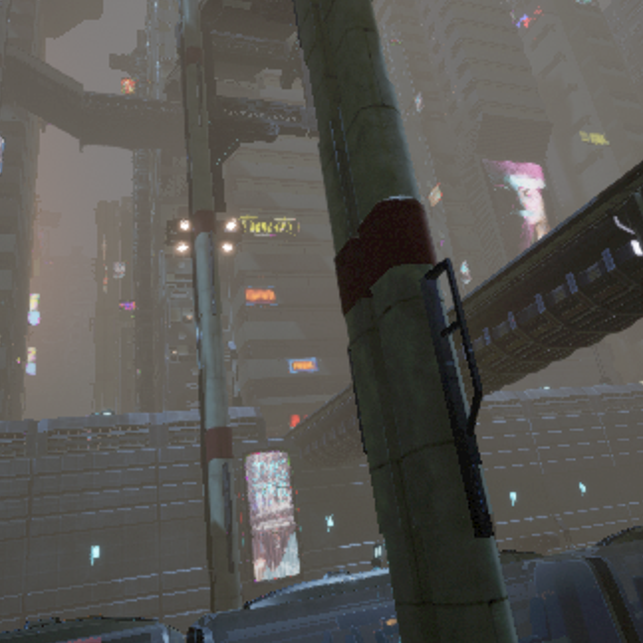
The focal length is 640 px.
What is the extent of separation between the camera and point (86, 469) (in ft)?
109

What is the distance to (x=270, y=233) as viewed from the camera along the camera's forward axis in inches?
2078

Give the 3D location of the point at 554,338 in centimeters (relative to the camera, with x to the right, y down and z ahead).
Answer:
(664, 39, 1808)

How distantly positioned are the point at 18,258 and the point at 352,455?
108ft

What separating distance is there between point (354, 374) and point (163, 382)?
38.9 meters

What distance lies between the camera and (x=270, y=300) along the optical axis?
167ft

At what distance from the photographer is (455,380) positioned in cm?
842

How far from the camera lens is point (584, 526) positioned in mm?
41651

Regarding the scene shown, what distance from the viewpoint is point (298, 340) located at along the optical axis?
50.7 metres

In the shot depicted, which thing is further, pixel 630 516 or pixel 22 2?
pixel 22 2

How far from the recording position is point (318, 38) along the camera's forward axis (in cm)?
1205

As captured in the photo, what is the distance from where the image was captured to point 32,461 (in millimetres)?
32931

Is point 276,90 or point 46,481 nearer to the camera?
point 46,481

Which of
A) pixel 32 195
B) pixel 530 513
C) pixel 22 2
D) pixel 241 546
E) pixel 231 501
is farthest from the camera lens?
pixel 32 195

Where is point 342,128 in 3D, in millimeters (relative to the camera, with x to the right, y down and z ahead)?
(374, -3427, 10831)

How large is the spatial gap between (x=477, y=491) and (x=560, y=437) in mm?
38687

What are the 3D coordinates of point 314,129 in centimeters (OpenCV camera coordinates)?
(-33, -979, 3128)

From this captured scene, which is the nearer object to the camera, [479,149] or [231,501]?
[231,501]

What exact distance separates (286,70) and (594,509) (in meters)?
33.7

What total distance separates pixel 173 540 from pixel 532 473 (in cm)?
2262

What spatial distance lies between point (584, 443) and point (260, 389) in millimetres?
23015

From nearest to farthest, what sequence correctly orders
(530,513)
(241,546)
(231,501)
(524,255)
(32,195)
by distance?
1. (524,255)
2. (231,501)
3. (241,546)
4. (530,513)
5. (32,195)

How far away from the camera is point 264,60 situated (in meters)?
34.7
